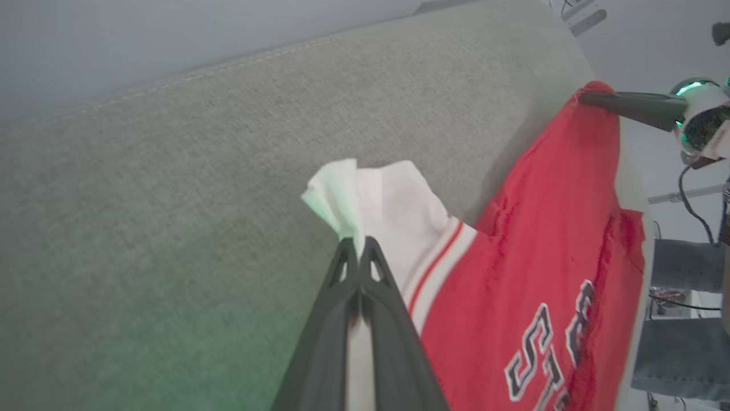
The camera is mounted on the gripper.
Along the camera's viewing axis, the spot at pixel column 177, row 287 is 115 millimetres out.
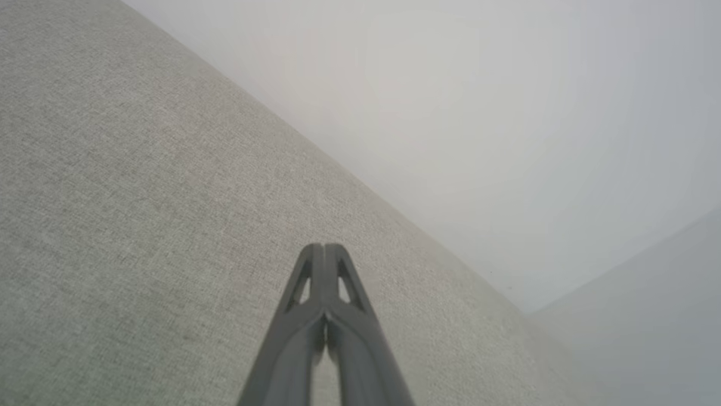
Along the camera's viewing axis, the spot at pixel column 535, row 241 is 750 millimetres out.
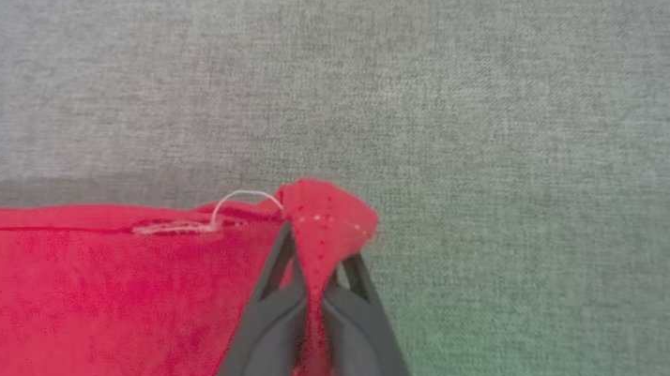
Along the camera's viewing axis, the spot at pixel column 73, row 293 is 131 millimetres out.
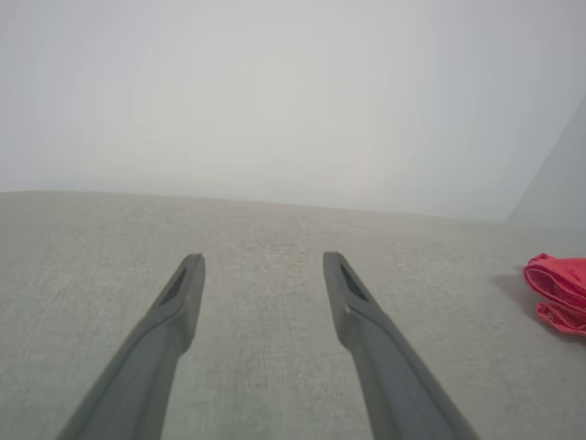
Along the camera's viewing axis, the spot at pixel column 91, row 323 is 196 millimetres out.
